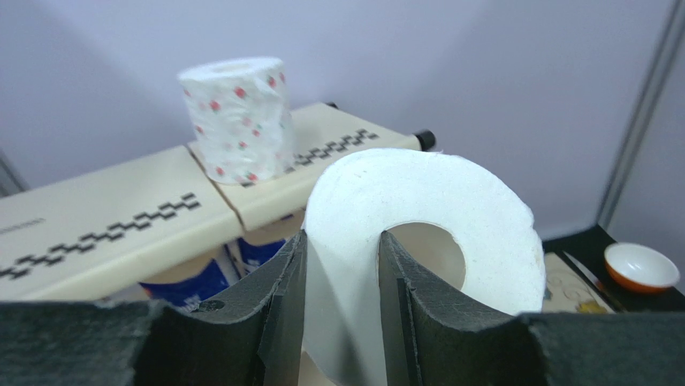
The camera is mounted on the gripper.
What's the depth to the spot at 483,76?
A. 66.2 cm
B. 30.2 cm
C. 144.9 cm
A.
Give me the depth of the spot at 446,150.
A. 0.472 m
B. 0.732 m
B.
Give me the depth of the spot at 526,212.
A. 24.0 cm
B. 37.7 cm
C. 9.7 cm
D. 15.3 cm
D.
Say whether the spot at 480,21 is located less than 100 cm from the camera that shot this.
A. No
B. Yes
B.
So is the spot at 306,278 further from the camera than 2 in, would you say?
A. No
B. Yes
B.
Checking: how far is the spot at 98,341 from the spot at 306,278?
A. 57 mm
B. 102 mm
B.
